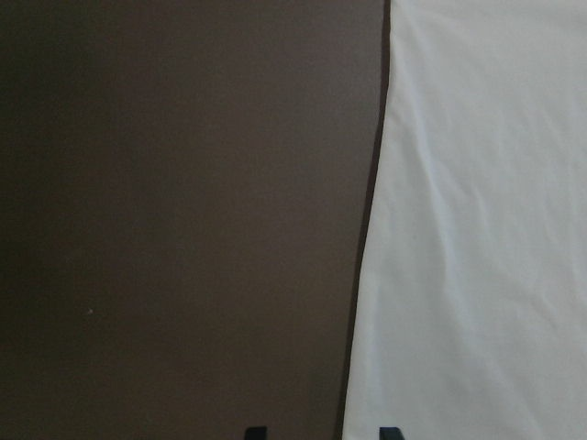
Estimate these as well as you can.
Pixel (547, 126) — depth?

246 millimeters.

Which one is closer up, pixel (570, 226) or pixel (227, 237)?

Pixel (227, 237).

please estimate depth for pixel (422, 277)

211 millimeters.

